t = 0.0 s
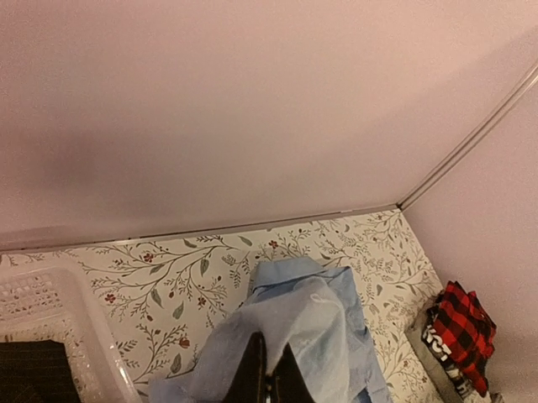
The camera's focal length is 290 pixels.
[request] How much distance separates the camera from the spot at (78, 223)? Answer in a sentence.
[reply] The distance from the camera to the spot at (78, 223) is 35.9 centimetres.
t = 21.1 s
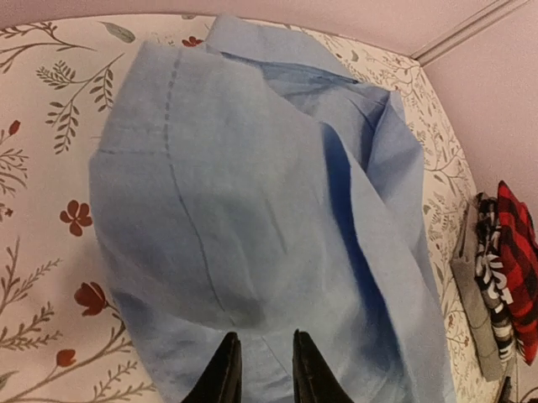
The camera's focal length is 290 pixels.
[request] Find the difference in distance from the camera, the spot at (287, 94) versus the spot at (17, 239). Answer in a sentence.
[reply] Along the optical axis, the spot at (287, 94) is offset behind the spot at (17, 239) by 9.7 centimetres.
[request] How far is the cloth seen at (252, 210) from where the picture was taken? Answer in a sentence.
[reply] Measured from the camera, the cloth seen at (252, 210) is 7.8 centimetres away.
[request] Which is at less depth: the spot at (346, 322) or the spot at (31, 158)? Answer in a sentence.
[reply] Of the two, the spot at (346, 322) and the spot at (31, 158), the one nearest the camera is the spot at (31, 158).
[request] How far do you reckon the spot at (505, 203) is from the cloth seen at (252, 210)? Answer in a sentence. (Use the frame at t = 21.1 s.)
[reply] Measured point to point, the spot at (505, 203) and the cloth seen at (252, 210) are 44.0 centimetres apart.
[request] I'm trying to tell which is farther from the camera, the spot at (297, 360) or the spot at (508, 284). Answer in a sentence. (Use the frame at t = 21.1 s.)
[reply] Comparing the spot at (297, 360) with the spot at (508, 284), the object at greater depth is the spot at (508, 284).
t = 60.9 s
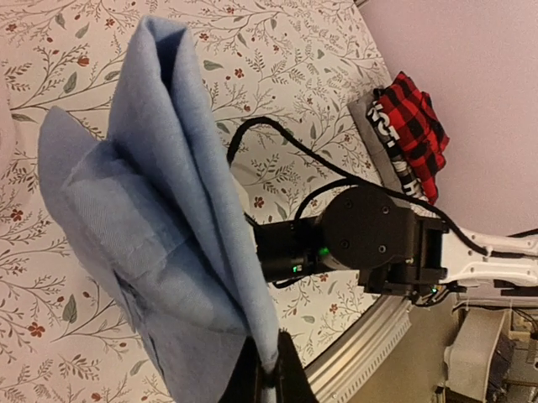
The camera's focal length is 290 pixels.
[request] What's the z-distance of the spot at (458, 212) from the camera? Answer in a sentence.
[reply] In camera coordinates, the spot at (458, 212) has a depth of 73.1 centimetres.
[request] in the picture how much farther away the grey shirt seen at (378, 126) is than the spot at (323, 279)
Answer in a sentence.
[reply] With the spot at (323, 279) set to zero depth, the grey shirt seen at (378, 126) sits at 8.6 centimetres.
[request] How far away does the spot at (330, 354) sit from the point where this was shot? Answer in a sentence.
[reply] The spot at (330, 354) appears at a camera distance of 43.8 centimetres.
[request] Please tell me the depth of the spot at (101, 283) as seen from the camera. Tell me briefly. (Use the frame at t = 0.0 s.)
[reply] The depth at the spot at (101, 283) is 36.8 centimetres.
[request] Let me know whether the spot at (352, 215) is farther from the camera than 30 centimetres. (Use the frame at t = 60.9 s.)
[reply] no
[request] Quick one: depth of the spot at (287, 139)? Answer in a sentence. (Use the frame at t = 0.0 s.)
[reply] From where the picture was taken, the spot at (287, 139) is about 39.3 centimetres away.
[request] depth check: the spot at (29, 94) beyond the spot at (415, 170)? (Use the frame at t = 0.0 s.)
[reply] no
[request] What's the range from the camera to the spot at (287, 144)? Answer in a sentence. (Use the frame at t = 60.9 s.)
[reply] The estimated depth of the spot at (287, 144) from the camera is 44.4 centimetres.
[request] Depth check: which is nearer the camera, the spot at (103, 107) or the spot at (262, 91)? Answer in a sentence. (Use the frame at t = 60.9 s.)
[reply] Between the spot at (262, 91) and the spot at (103, 107), the nearer to the camera turns out to be the spot at (103, 107).
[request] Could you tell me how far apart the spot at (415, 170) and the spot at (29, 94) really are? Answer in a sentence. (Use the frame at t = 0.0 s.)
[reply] As the crow flies, the spot at (415, 170) to the spot at (29, 94) is 79.0 centimetres.
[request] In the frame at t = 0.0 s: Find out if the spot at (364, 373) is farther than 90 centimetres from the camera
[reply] no
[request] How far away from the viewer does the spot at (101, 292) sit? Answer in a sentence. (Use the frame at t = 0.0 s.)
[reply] Measured from the camera, the spot at (101, 292) is 36.0 centimetres away.
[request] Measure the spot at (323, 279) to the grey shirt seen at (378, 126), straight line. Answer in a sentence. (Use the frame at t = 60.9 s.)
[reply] The actual distance between the spot at (323, 279) and the grey shirt seen at (378, 126) is close to 32.0 centimetres.
